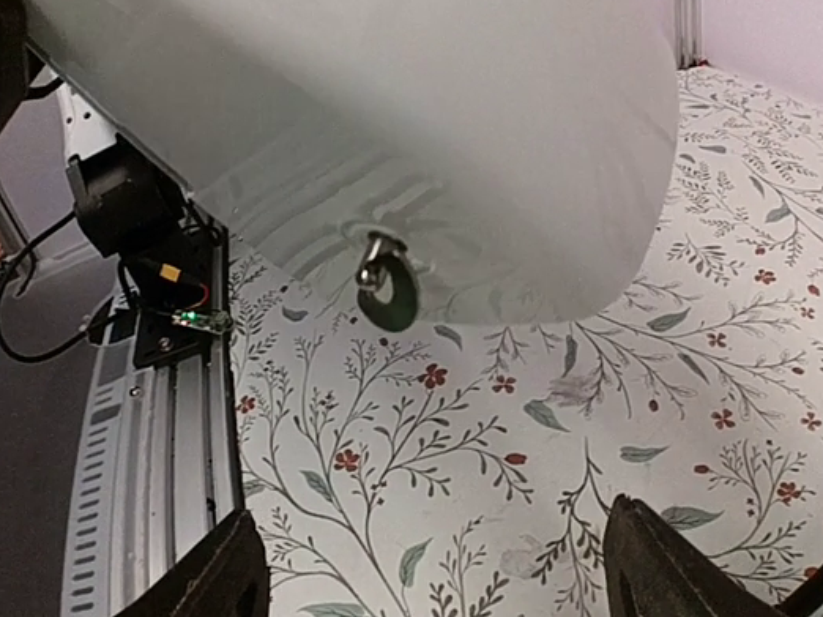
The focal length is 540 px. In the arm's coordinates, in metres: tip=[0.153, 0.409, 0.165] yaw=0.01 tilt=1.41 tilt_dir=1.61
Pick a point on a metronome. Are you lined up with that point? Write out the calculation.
Metronome: pixel (396, 90)
Where the gripper would land, going straight down: below the image
Gap right in the image ≈ 0.008 m
Gap up in the image ≈ 0.028 m
Image right, in the arm's axes = (cos(yaw), sin(yaw)) = (cos(0.01), sin(0.01)) = (1.000, 0.010)
Image up, in the arm's axes = (-sin(yaw), cos(yaw)) = (-0.010, 1.000)
Move = gap right × image right + gap up × image up = 0.008 × (1.000, 0.010) + 0.028 × (-0.010, 1.000) = (0.008, 0.028) m
Goal = tip + move = (0.153, 0.409) + (0.008, 0.028) = (0.161, 0.437) m
Distance to move = √(0.008² + 0.028²) = 0.029 m
Lined up (within 0.02 m)? 0.029 ≥ 0.02, so no
